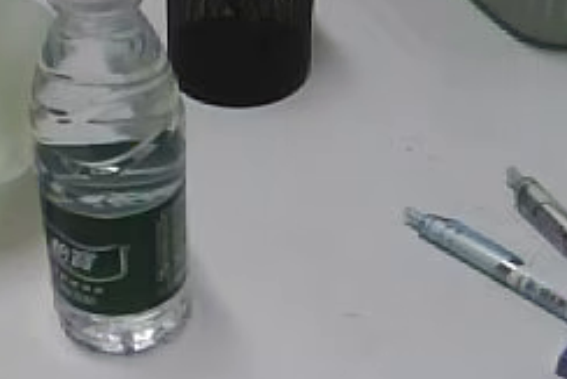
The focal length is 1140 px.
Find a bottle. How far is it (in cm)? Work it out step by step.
Pixel: (108, 103)
Opposite edges: (36, 143), (182, 133)
Size in pixels = √((182 - 36)² + (143 - 133)²) = 146 px
True size ≈ 5.3 cm
Distance from the camera = focal length × true size / size in pixels = 1140 × 5.3 / 146 = 41.4 cm
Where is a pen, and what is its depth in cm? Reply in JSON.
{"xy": [535, 205], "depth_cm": 53.1}
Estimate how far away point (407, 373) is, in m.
0.473
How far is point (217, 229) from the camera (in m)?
0.537
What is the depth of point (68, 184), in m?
0.419
